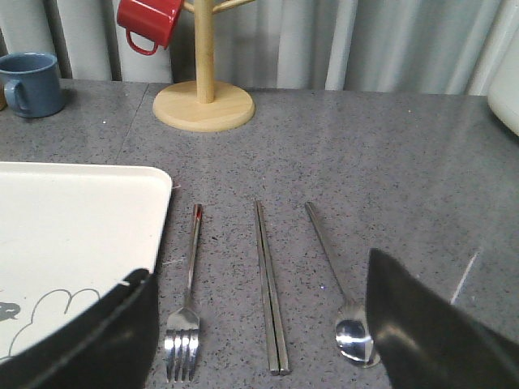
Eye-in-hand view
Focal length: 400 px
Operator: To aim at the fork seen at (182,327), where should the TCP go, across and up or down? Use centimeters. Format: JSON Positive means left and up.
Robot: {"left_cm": 6.0, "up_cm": -13.4}
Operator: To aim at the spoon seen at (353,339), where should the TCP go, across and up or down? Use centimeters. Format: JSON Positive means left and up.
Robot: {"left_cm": -6.9, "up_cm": -14.5}
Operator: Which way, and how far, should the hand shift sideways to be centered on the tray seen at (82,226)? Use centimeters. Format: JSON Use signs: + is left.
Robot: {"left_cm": 17.2}
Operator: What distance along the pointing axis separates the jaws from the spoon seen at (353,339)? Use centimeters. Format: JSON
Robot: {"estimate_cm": 14.5}
